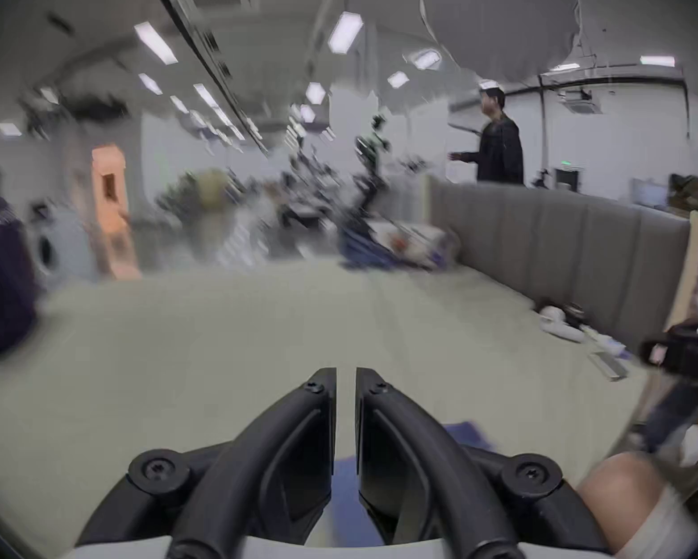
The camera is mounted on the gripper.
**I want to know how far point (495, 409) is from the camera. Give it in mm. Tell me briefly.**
I'd say 353 mm.

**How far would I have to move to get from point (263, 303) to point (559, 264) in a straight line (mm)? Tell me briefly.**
roughly 943 mm

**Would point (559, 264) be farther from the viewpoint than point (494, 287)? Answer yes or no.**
No

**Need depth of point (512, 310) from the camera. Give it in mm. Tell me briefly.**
Somewhere near 667 mm.

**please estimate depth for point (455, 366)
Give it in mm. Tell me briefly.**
Estimated at 478 mm.

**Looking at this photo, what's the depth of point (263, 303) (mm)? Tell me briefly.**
It's roughly 806 mm from the lens.

